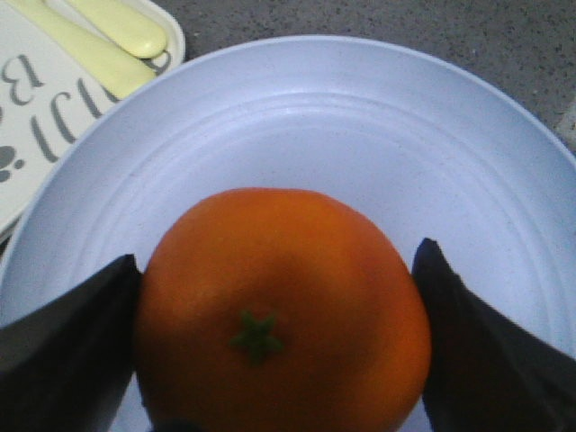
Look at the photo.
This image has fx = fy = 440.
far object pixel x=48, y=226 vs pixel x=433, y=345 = pixel x=48, y=226
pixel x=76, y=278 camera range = 174 mm
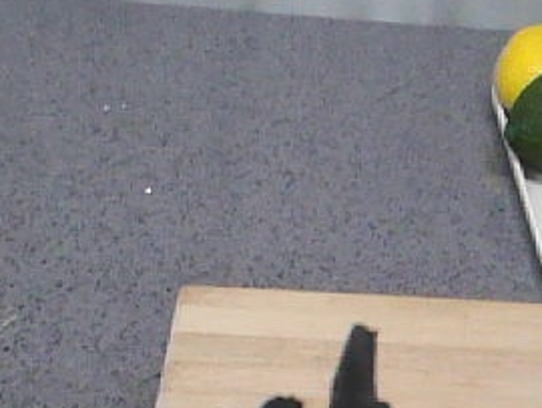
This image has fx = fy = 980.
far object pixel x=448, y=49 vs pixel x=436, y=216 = pixel x=448, y=49
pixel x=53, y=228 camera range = 524 mm
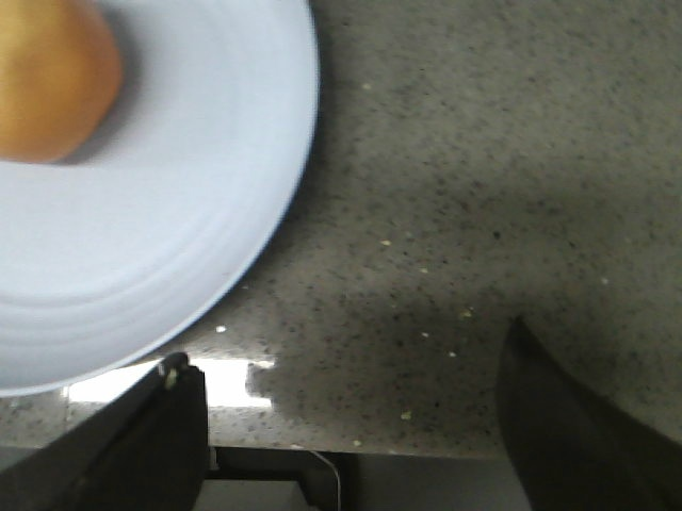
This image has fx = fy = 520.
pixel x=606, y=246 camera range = 223 mm
